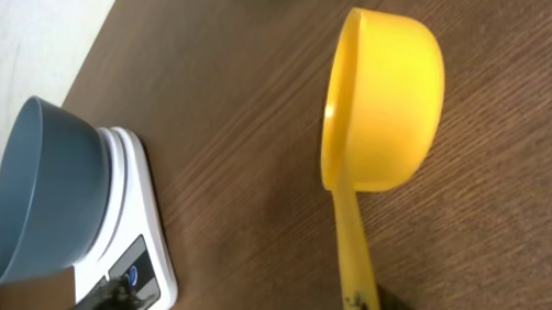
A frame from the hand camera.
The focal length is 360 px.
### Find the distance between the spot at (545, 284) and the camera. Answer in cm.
12.9 cm.

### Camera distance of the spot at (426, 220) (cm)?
16.0 cm.

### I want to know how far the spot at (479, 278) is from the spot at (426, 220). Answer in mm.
30 mm.

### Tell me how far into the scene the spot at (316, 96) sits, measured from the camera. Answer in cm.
21.9 cm.

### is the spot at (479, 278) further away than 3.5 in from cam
Yes.

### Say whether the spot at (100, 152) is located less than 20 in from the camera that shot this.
Yes.

